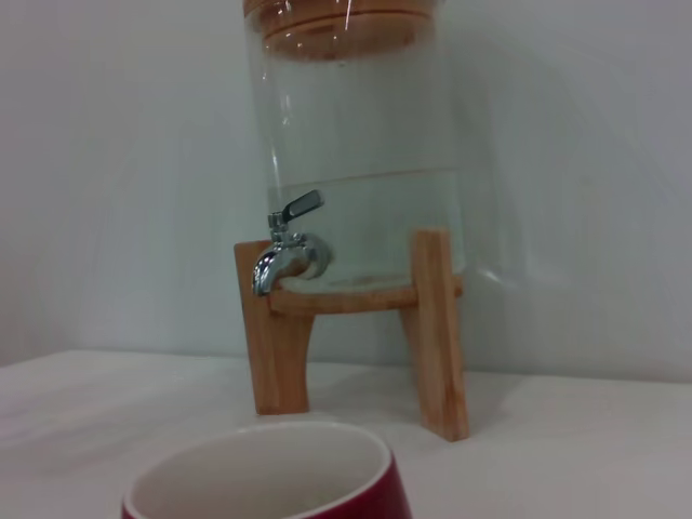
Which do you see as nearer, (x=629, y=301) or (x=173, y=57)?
(x=629, y=301)

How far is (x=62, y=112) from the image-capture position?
0.869 m

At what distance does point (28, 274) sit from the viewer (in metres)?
0.976

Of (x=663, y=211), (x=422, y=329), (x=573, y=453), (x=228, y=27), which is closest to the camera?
(x=573, y=453)

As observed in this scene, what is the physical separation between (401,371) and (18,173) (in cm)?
65.3

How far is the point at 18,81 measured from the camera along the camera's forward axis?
2.979 feet

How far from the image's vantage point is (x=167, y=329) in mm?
831

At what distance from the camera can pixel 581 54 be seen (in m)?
0.520

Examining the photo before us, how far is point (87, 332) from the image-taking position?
92.3cm

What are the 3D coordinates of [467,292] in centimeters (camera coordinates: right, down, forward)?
(10.4, 2.7, 59.5)

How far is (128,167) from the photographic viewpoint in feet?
2.680

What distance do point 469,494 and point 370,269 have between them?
16.6cm

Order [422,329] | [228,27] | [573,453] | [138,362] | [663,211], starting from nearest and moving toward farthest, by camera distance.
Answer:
[573,453], [422,329], [663,211], [228,27], [138,362]

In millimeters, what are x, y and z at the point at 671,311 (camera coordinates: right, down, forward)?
(246, 38, 511)

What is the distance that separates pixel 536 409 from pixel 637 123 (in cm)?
23.2

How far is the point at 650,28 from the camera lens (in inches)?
19.59

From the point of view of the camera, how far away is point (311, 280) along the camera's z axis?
0.466 m

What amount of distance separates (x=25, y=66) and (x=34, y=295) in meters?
0.326

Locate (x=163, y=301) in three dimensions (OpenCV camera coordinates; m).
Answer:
(-0.238, 0.048, 0.824)

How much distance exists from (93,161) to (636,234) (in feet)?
2.159

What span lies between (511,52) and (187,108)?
0.378 m

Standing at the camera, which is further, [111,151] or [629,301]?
[111,151]

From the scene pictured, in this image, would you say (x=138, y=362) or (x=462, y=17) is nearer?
(x=462, y=17)
